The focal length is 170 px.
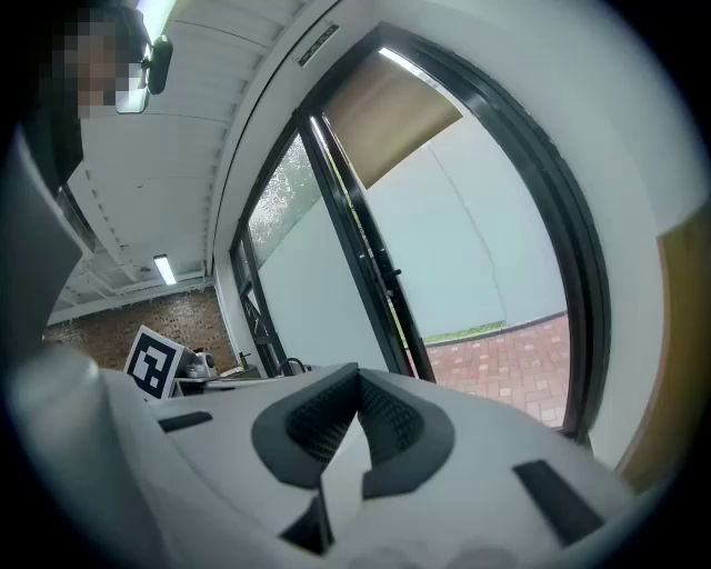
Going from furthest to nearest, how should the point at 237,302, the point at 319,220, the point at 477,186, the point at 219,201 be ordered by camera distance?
the point at 237,302 > the point at 219,201 > the point at 319,220 > the point at 477,186

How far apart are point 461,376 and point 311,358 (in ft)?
4.882

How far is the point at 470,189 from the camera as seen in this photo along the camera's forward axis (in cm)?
51.5

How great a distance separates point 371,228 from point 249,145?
4.741 feet

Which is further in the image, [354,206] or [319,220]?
[319,220]

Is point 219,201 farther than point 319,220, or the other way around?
point 219,201

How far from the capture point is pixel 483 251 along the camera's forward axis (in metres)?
0.533

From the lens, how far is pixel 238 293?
2.535 m

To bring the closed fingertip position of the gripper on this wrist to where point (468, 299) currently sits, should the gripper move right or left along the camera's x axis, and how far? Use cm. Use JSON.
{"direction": "right", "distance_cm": 46.0}

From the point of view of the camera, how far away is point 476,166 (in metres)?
0.477

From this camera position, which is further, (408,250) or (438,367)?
(438,367)

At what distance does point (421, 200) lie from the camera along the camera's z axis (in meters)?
0.652

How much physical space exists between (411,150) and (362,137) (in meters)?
0.312

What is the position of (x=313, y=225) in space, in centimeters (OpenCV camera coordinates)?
(-29.6, -38.2, 110.1)

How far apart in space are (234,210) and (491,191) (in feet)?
8.276

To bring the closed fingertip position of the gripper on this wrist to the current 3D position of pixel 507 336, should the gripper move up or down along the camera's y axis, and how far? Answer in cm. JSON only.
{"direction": "down", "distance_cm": 61.0}

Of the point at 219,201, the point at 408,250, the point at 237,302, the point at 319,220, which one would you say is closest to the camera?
the point at 408,250

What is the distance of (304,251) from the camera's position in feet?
4.001

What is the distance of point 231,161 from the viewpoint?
1184mm

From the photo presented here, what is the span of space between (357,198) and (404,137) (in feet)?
1.277

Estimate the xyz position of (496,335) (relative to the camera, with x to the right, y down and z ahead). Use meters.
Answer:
(1.737, 0.685, 1.665)

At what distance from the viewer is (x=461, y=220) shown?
0.565 m

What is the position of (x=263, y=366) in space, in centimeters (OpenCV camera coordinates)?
(-159.3, 147.7, 245.9)

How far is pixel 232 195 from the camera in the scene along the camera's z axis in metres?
1.553

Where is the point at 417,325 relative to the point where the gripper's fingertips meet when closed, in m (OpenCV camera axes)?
(0.303, 0.167, 0.667)

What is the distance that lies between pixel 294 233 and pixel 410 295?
3.294 feet

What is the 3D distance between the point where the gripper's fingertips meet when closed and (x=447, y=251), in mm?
665
